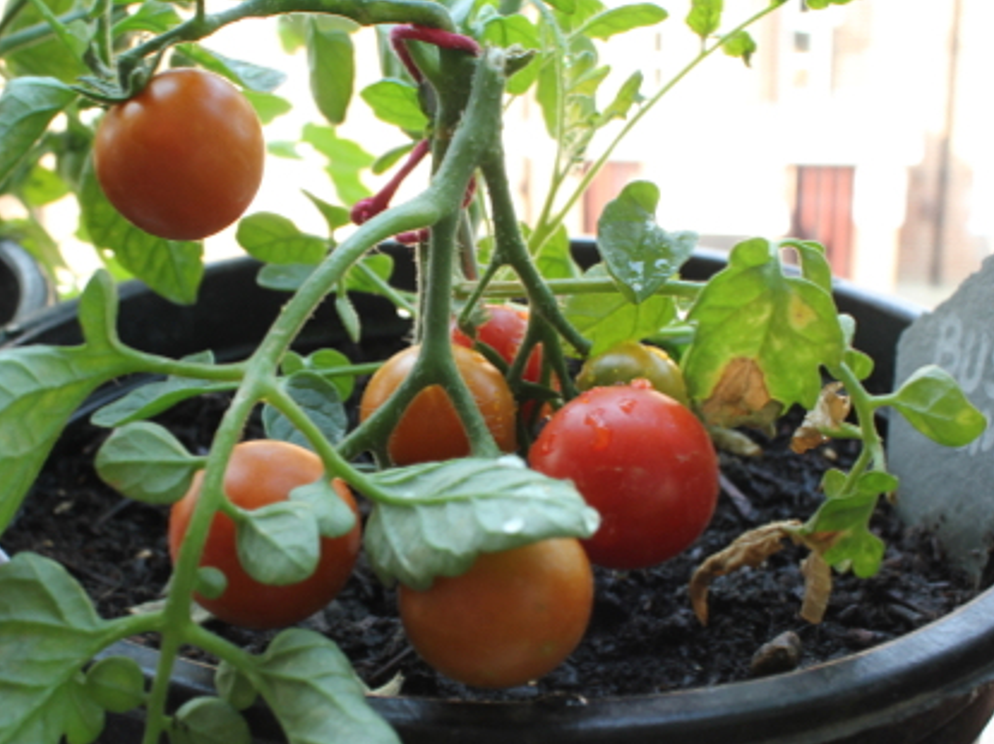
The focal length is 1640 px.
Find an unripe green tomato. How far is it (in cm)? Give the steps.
Pixel: (635, 368)
Edges: (587, 363), (680, 375)
Span in pixels = √((680 − 587)² + (375 − 363)²) = 94 px
True span ≈ 2.5 cm
Depth = focal length × true span / span in pixels = 1640 × 2.5 / 94 = 43.6 cm
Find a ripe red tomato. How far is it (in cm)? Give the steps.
Pixel: (503, 615)
Edges: (414, 646), (591, 582)
Span in pixels = √((591 − 414)² + (646 − 582)²) = 188 px
True span ≈ 4.2 cm
Depth = focal length × true span / span in pixels = 1640 × 4.2 / 188 = 36.6 cm
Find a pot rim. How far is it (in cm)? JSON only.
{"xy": [685, 711], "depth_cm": 36.1}
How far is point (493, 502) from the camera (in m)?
0.33
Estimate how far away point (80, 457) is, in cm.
62.3
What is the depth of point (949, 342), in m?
0.51
